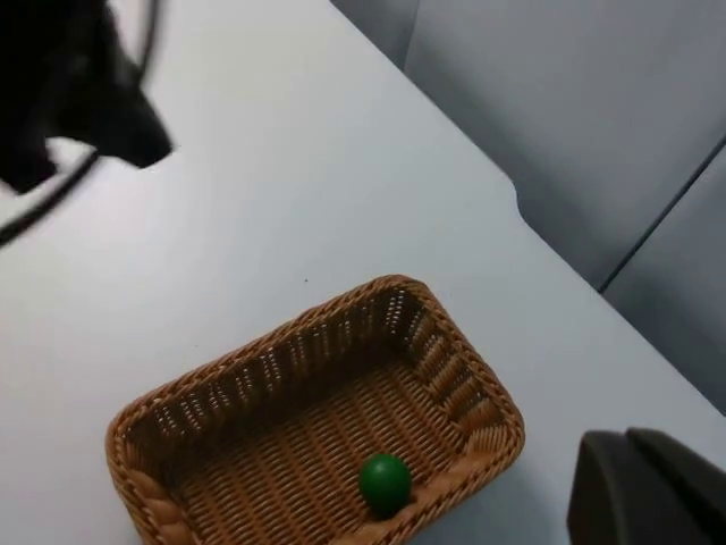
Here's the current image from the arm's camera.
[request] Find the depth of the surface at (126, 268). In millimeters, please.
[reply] ~660 millimeters
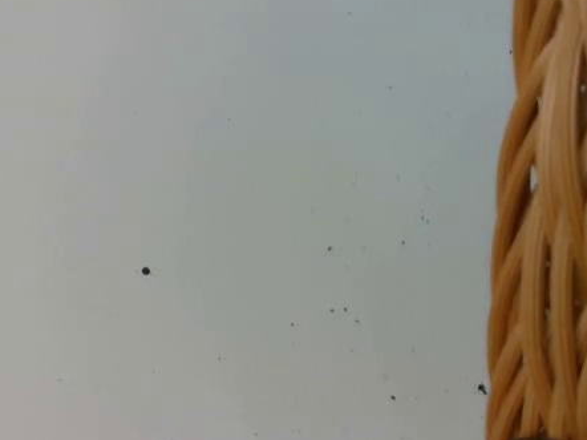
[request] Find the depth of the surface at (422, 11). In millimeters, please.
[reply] ~273 millimeters
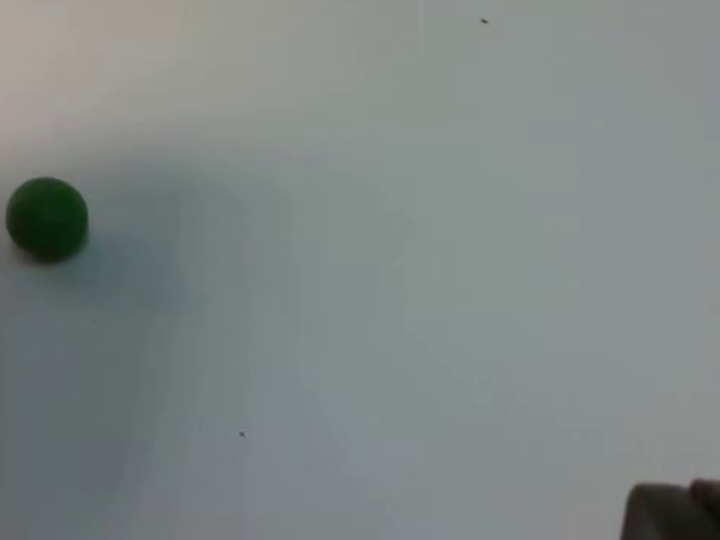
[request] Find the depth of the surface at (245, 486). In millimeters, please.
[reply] ~420 millimeters
